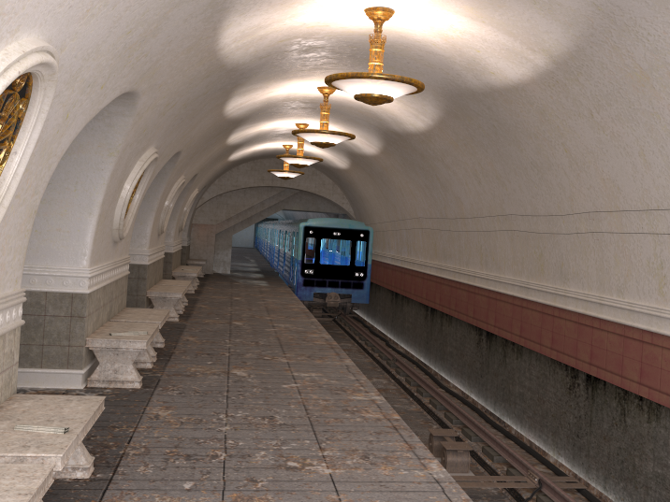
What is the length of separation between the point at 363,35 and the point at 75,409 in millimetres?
5538

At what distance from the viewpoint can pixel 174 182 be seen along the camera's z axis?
15.6 m

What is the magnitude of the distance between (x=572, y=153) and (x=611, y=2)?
3.08 meters

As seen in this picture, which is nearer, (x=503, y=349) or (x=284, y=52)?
(x=284, y=52)

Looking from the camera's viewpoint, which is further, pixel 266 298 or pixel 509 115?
pixel 266 298

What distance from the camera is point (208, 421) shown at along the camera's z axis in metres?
7.55

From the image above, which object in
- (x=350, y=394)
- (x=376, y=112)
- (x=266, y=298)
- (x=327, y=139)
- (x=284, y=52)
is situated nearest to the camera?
(x=350, y=394)

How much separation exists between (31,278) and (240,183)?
18.8 m

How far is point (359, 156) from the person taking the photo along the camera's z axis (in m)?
19.9

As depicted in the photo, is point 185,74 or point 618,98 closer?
point 618,98

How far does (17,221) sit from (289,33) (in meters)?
4.32

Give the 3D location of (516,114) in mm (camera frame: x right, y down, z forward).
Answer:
(2162, -1632, 9756)

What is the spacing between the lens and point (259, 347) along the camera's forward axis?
12.2 metres

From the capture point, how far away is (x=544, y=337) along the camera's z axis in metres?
11.0

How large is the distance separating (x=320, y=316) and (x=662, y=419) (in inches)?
790

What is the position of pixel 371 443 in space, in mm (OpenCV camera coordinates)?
(315, 1624, 7038)

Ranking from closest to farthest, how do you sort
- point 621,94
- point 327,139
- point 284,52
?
point 621,94, point 284,52, point 327,139

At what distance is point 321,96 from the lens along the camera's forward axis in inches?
550

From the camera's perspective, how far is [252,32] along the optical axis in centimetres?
823

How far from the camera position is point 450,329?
16099 mm

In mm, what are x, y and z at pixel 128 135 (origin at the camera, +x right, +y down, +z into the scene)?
(-2007, -1135, 8222)

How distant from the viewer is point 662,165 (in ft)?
24.2

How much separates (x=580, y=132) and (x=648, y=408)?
2933 millimetres
